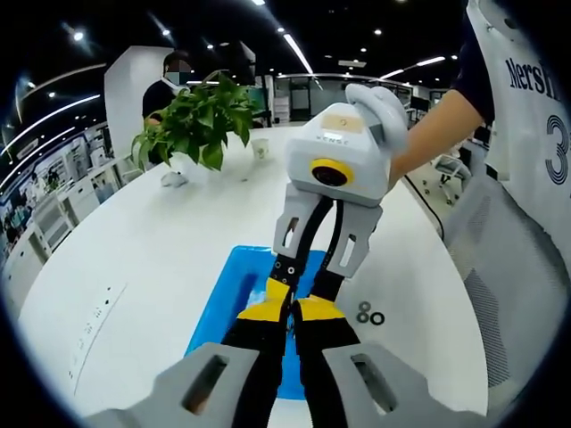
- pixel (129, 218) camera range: 16 in
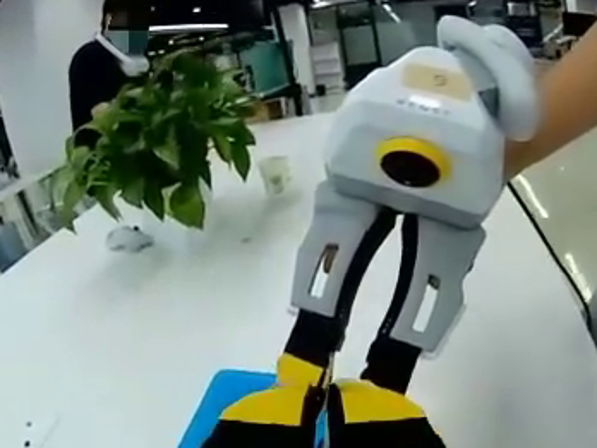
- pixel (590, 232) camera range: 61 in
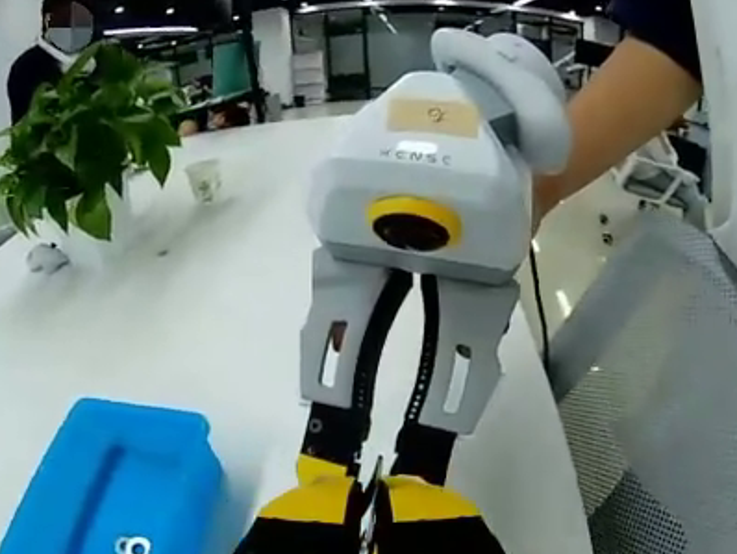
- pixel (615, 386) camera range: 10 in
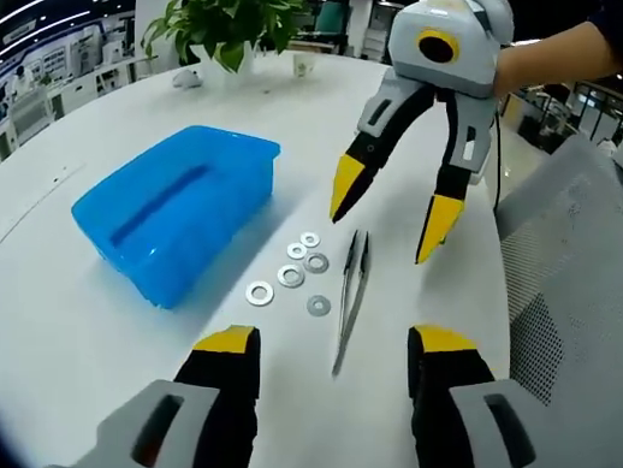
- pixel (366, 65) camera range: 43 in
